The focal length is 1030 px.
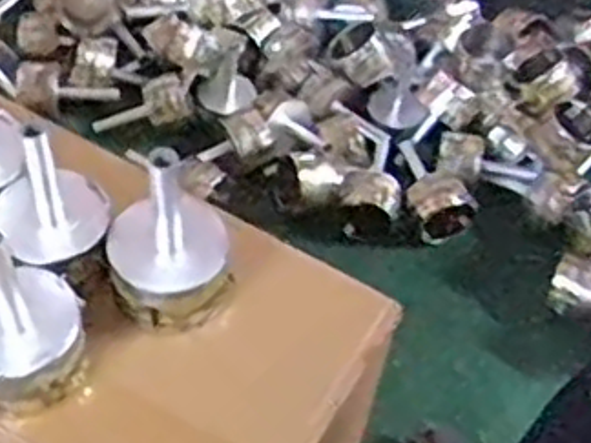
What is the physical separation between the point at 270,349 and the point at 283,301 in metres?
0.030

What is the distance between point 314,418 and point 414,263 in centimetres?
55.0

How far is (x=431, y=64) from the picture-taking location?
120.0 cm

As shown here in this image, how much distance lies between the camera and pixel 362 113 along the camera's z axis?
3.815 ft

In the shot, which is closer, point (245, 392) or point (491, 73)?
point (245, 392)

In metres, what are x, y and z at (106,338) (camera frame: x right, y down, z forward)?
(-0.099, 0.061, 0.536)

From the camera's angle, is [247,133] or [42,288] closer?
[42,288]

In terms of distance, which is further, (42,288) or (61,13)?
(61,13)

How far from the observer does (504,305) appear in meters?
1.024

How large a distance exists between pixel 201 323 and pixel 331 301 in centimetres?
7.1

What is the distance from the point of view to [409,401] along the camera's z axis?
92.4 centimetres

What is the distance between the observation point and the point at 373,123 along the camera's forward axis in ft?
3.716

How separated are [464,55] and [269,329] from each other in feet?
2.151

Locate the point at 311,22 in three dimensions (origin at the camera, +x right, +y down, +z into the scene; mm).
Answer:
(18, -235, 1227)

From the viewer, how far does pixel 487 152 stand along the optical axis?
43.14 inches

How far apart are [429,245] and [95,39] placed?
43.1cm

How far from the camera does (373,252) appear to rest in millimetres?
1060

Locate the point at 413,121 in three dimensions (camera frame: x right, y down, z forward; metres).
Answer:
(0.125, -0.107, 1.117)

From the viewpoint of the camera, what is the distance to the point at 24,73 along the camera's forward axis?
43.27 inches

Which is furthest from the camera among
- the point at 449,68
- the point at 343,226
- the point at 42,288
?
the point at 449,68

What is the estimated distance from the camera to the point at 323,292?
0.566 meters

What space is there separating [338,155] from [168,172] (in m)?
0.590

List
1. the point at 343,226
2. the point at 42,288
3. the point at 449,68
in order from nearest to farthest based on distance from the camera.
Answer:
the point at 42,288, the point at 343,226, the point at 449,68
